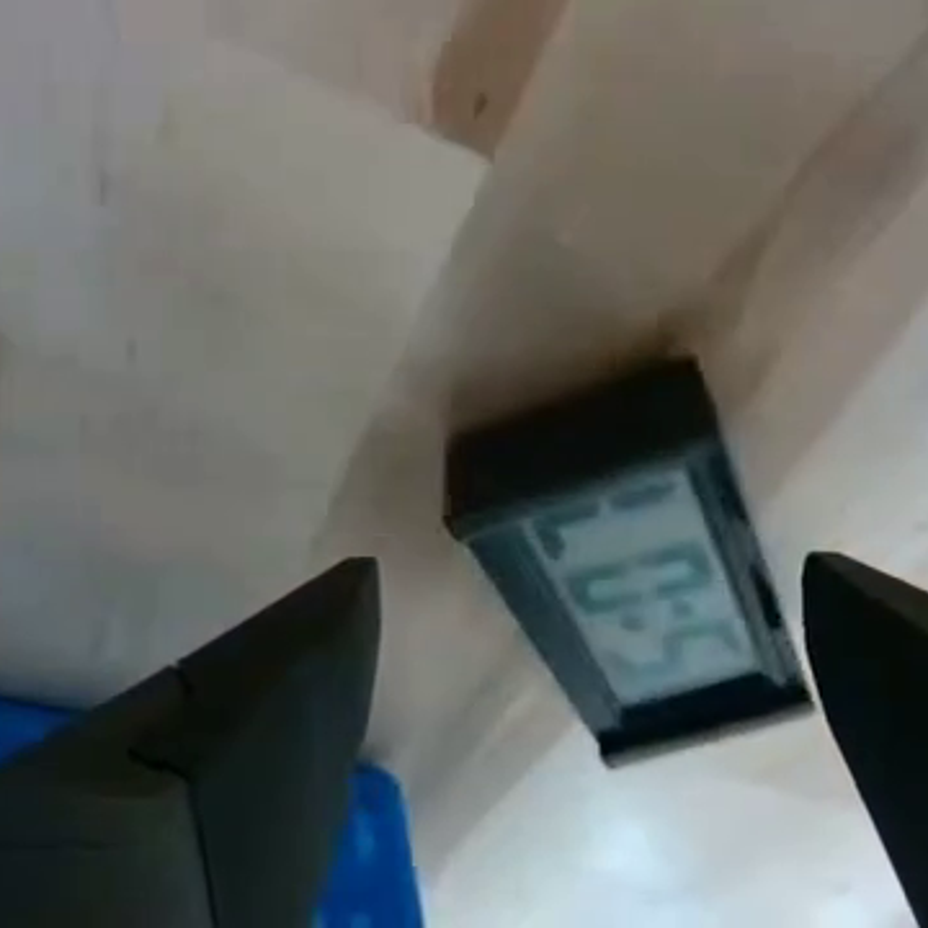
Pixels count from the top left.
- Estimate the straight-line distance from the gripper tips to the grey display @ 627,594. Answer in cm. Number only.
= 0.8
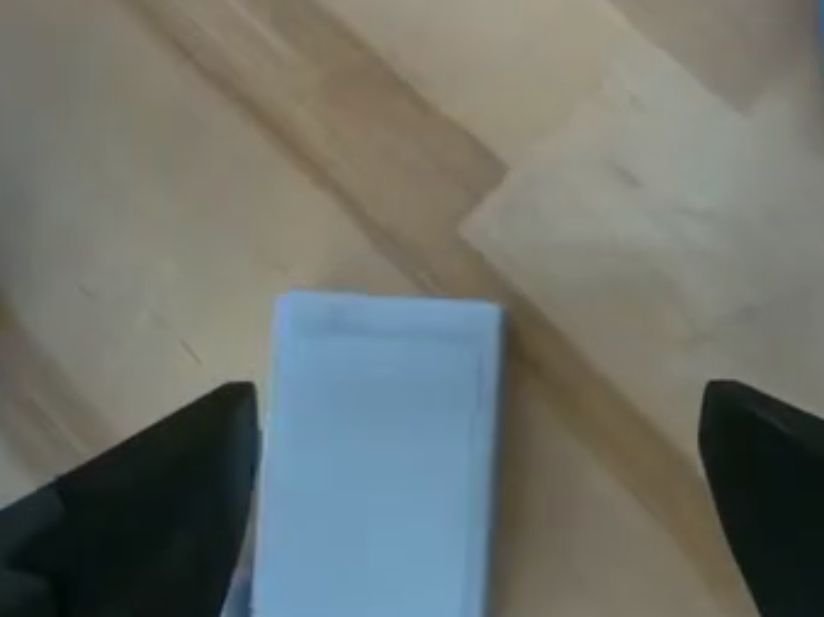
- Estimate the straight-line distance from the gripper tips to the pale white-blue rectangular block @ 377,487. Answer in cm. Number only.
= 1.9
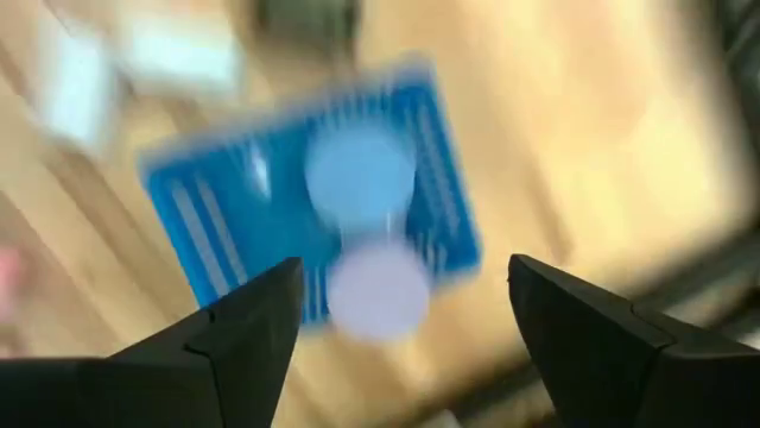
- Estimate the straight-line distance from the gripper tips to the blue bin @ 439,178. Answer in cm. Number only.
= 11.2
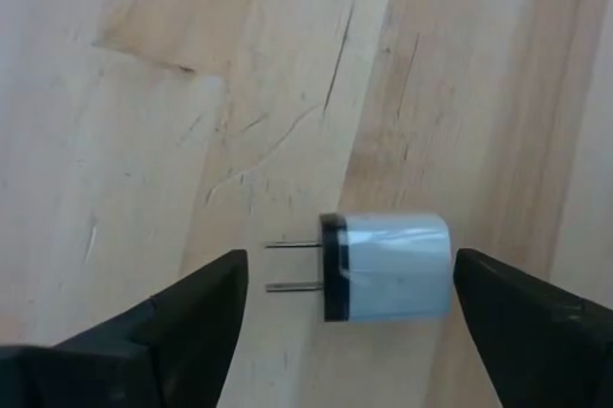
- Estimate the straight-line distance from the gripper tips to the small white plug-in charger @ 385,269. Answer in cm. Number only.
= 1.3
